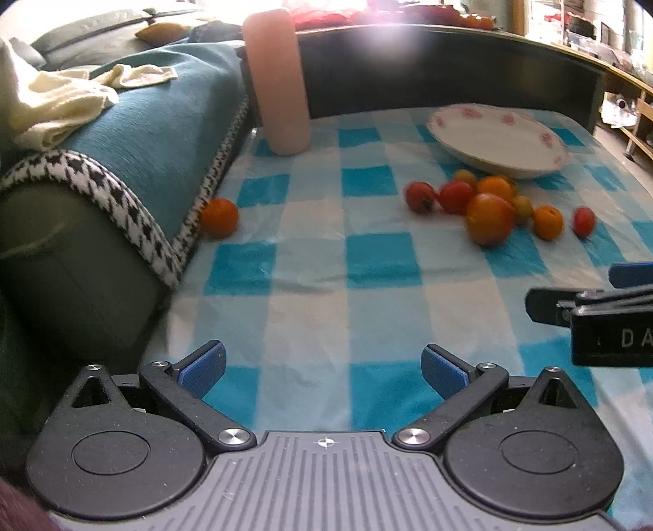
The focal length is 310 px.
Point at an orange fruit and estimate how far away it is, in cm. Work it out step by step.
Location: (218, 220)
Opposite edges: (205, 233), (234, 204)
Apparent span = √((234 − 205)² + (233 − 204)²) = 41 px
True span ≈ 3.7 cm
Depth = focal length × true span ÷ apparent span = 310 × 3.7 ÷ 41 = 28.0 cm
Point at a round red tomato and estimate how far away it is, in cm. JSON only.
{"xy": [583, 224], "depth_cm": 20.3}
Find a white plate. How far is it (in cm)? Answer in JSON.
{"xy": [490, 139], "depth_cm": 32.4}
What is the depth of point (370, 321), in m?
0.20
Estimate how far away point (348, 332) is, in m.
0.19
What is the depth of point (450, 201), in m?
0.24
